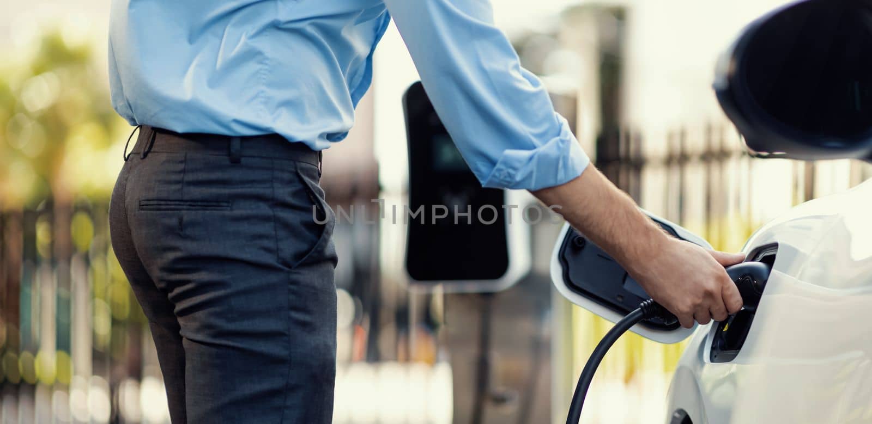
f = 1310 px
How far away from the viewer does the car charging port @ (751, 297) sit, in metres?
Answer:
1.85
How far away from the viewer does pixel (828, 110) sit, in metres?
Answer:
1.97
What distance is pixel (250, 173) from the camera at, in metres?
Answer:
1.85
How far into the scene is pixel (442, 63), counting from the camera, in metres?
Answer:
1.79
How far does the camera sit from pixel (222, 22), in metres?
Answer:
1.89
